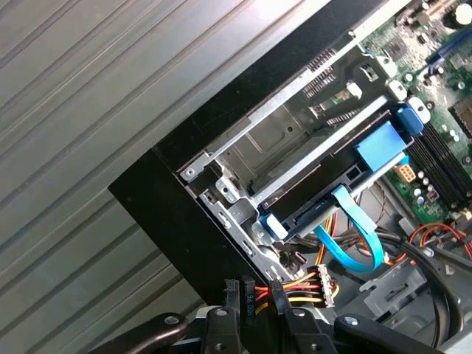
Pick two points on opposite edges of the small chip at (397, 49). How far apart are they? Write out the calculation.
True size ~ 2.1 cm
Endpoints: (389, 42), (403, 55)
Size in pixels = sqrt((403 - 389)**2 + (55 - 42)**2) = 19 px
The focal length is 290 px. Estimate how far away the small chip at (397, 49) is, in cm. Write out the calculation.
Distance from the camera = focal length * true size / size in pixels = 290 * 2.1 / 19 = 32.1 cm
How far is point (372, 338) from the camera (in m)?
0.092
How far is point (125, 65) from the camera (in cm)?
32.9
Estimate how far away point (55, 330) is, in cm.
35.5
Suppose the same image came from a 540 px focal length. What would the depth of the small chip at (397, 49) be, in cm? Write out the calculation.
Distance from the camera = focal length * true size / size in pixels = 540 * 2.1 / 19 = 59.7 cm
